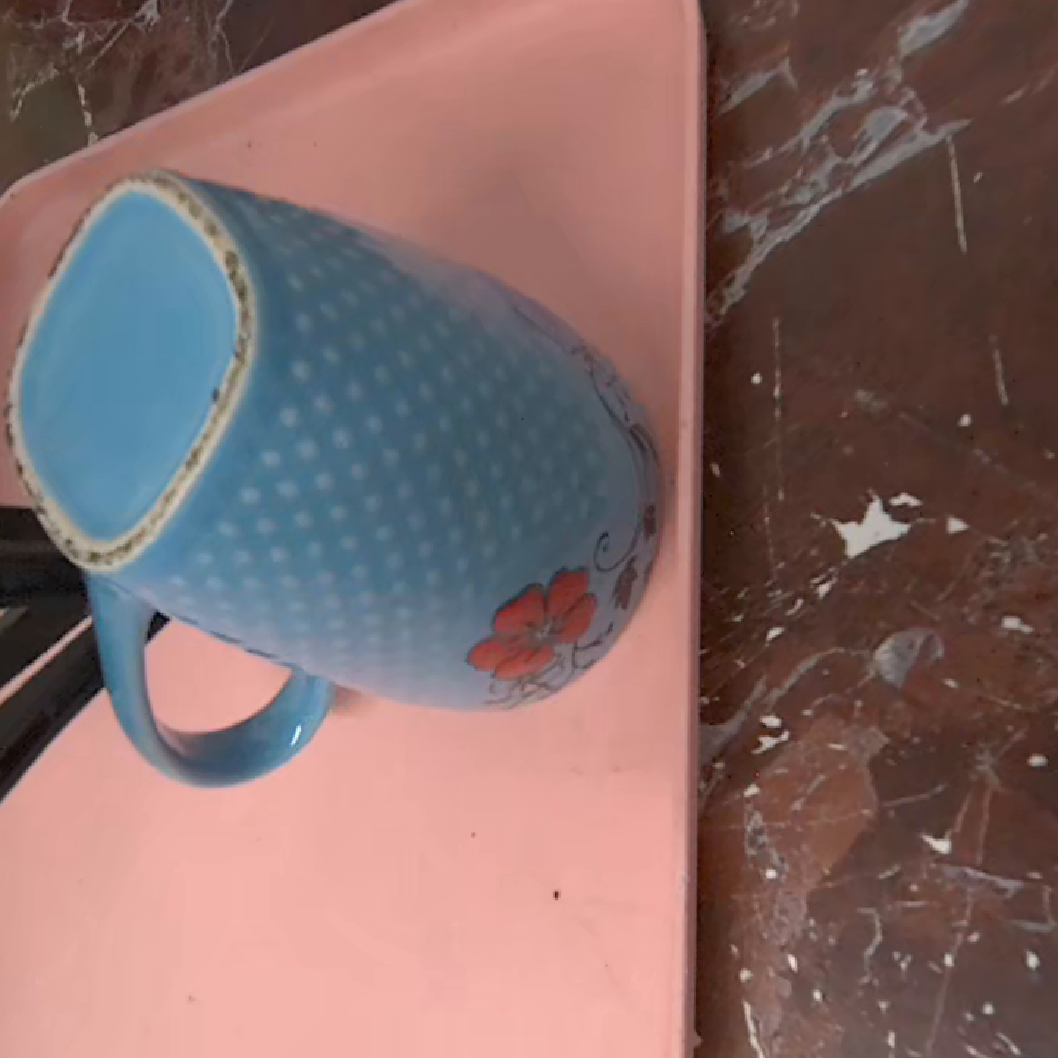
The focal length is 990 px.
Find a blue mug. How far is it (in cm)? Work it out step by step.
Location: (332, 458)
Opposite edges: (265, 197), (404, 702)
Span in the image = sqrt((404 - 265)**2 + (702 - 197)**2) = 524 px
Real span ~ 8.0 cm
Distance from the camera = focal length * real span / span in the image = 990 * 8.0 / 524 = 15.1 cm
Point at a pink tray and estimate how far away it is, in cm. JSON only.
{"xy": [323, 997], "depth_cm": 24.3}
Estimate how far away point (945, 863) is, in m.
0.174
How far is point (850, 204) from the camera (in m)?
0.194
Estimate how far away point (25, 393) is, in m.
0.154
